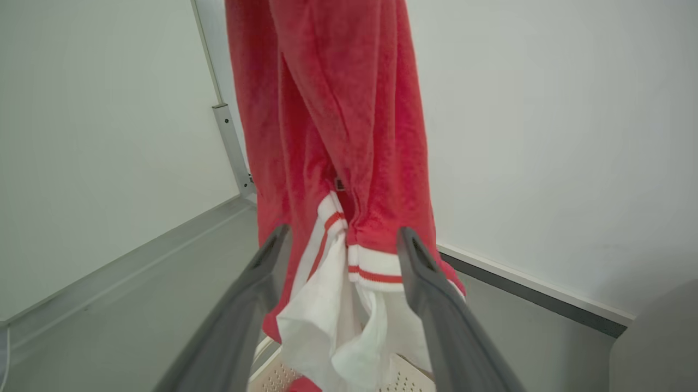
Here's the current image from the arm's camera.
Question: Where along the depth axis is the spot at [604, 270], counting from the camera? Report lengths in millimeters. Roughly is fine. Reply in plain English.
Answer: The spot at [604, 270] is at a depth of 510 millimetres.

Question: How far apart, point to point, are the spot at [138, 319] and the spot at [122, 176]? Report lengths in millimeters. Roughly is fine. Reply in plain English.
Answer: The 3D distance between the spot at [138, 319] and the spot at [122, 176] comes to 327 millimetres.

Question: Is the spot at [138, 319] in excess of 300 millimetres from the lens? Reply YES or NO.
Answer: YES.

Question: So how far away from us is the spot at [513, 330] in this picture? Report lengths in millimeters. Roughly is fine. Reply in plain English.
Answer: In this image, the depth of the spot at [513, 330] is roughly 536 millimetres.

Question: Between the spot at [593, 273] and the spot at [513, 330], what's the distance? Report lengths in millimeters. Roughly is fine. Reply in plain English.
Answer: The real-world distance between the spot at [593, 273] and the spot at [513, 330] is approximately 202 millimetres.

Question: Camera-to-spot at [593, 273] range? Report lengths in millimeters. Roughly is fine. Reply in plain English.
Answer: The distance between the lens and the spot at [593, 273] is 526 millimetres.

